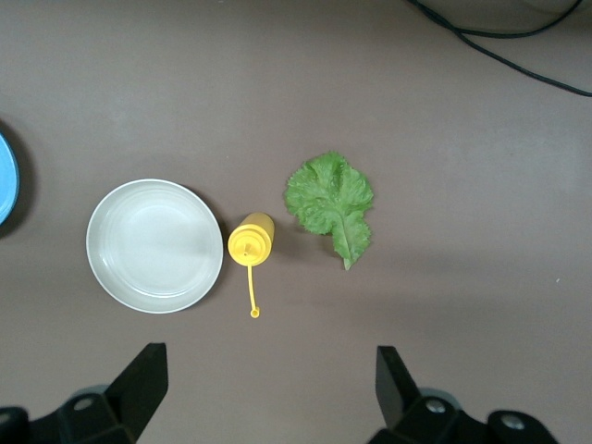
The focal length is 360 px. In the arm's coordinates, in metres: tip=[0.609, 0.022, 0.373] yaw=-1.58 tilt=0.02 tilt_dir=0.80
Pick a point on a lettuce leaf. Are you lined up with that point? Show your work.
Lettuce leaf: at (329, 196)
Going straight down, the gripper lands at: (291, 237)
Offset right in the image ≈ 0.055 m
Offset up in the image ≈ 0.060 m
Image right, in the arm's axes = (cos(yaw), sin(yaw)) = (cos(-1.58), sin(-1.58)) = (-0.009, -1.000)
Image up, in the arm's axes = (-sin(yaw), cos(yaw)) = (1.000, -0.009)
Move = offset right × image right + offset up × image up = 0.055 × (-0.009, -1.000) + 0.060 × (1.000, -0.009) = (0.060, -0.056) m
New position = tip + move = (0.609, 0.022) + (0.060, -0.056) = (0.669, -0.034) m
Length of the move = √(0.060² + (-0.056)²) = 0.082 m
Lined up (within 0.02 m)? 0.082 ≥ 0.02, so no
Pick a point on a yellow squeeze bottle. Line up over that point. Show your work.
Yellow squeeze bottle: at (252, 240)
Going straight down, the gripper lands at: (291, 237)
Offset right in the image ≈ -0.039 m
Offset up in the image ≈ 0.020 m
Image right, in the arm's axes = (cos(yaw), sin(yaw)) = (cos(-1.58), sin(-1.58)) = (-0.009, -1.000)
Image up, in the arm's axes = (-sin(yaw), cos(yaw)) = (1.000, -0.009)
Move = offset right × image right + offset up × image up = -0.039 × (-0.009, -1.000) + 0.020 × (1.000, -0.009) = (0.020, 0.039) m
New position = tip + move = (0.609, 0.022) + (0.020, 0.039) = (0.629, 0.061) m
Length of the move = √(0.020² + 0.039²) = 0.044 m
Lined up to begin with (within 0.02 m)? 0.044 ≥ 0.02, so no
